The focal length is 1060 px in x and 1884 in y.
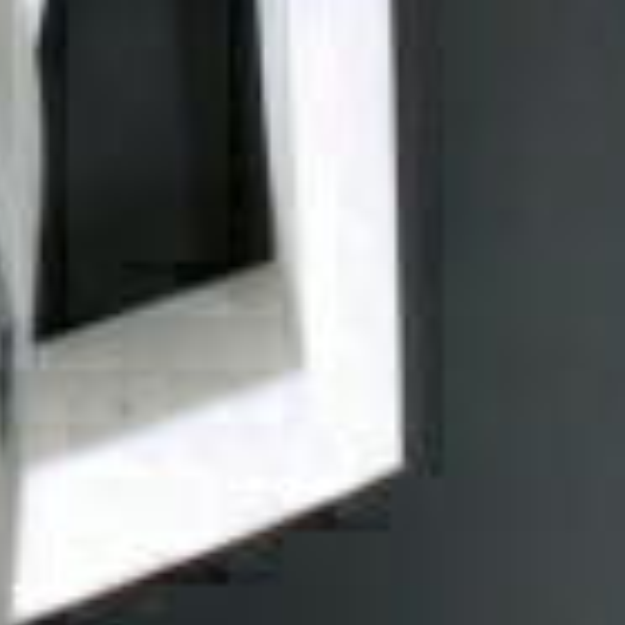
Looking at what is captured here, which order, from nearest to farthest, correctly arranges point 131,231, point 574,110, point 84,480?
point 84,480
point 131,231
point 574,110

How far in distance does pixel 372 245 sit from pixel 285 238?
2.2 centimetres

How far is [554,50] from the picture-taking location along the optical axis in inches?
9.93

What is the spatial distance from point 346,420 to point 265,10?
5.2 cm

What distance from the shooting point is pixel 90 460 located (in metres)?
0.214

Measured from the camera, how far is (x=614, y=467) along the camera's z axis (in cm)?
28.9

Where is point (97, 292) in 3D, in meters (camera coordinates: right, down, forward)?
(-0.049, -0.002, 0.237)

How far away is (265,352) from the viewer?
0.743ft

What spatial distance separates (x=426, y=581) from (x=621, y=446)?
0.177ft

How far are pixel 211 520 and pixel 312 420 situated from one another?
25 mm

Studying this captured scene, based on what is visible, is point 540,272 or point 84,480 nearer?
point 84,480

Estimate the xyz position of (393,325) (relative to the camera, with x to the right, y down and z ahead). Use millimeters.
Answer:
(17, 2, 224)

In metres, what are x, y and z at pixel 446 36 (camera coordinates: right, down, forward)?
(0.030, -0.035, 0.244)

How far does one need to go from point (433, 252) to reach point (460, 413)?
2.7 centimetres

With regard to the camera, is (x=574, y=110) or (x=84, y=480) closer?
(x=84, y=480)

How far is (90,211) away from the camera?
0.232 meters

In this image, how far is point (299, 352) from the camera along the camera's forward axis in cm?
22.4

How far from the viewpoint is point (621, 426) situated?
11.25 inches

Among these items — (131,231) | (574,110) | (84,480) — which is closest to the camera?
(84,480)

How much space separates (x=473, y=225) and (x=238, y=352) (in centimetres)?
6.4

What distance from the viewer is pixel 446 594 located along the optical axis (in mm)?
286

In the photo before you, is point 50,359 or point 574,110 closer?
point 50,359

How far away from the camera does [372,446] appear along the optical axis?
231 mm
